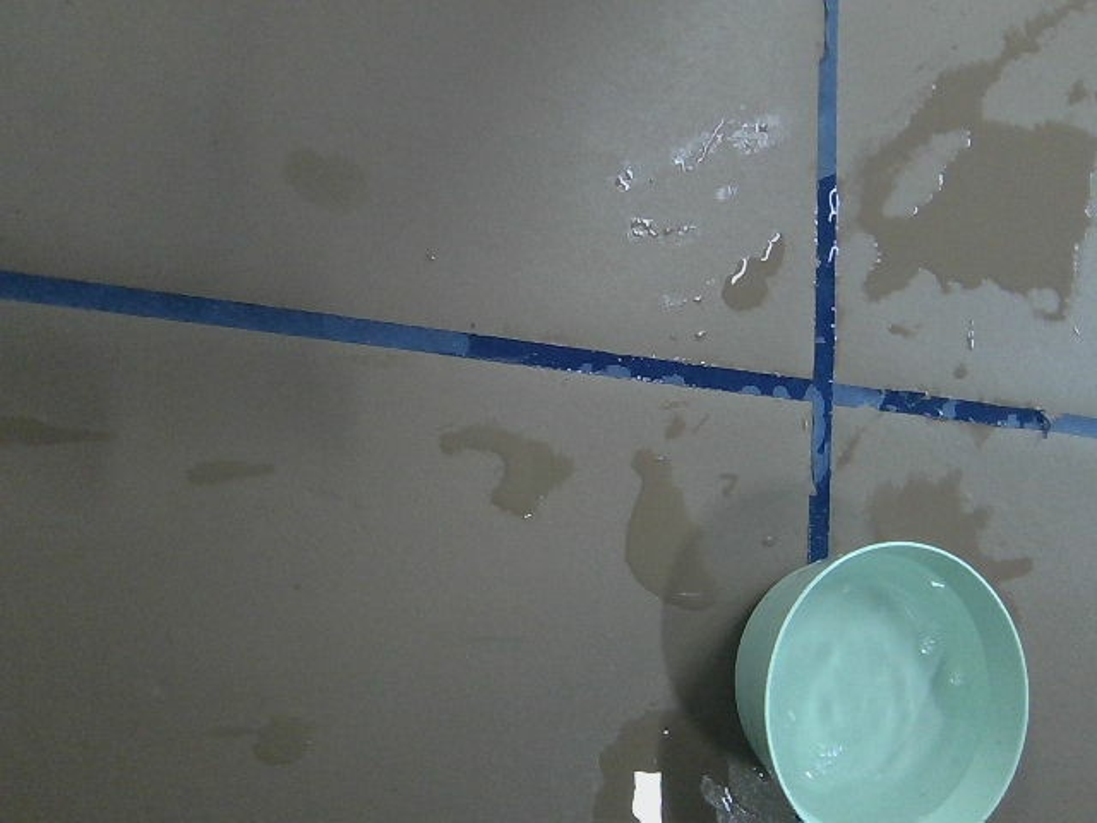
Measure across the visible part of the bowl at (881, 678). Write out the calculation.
Real size: about 12.0 cm
Edge pixels: (736, 682), (1027, 682)
Size in the image = 1027 - 736 = 291 px
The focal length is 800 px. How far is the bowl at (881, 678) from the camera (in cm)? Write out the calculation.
Depth = focal length * real size / size in the image = 800 * 12.0 / 291 = 33.0 cm
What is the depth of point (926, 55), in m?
0.39
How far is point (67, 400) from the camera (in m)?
0.27
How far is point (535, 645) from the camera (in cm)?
31.2
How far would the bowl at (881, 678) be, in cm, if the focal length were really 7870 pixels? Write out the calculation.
Depth = focal length * real size / size in the image = 7870 * 12.0 / 291 = 324.5 cm
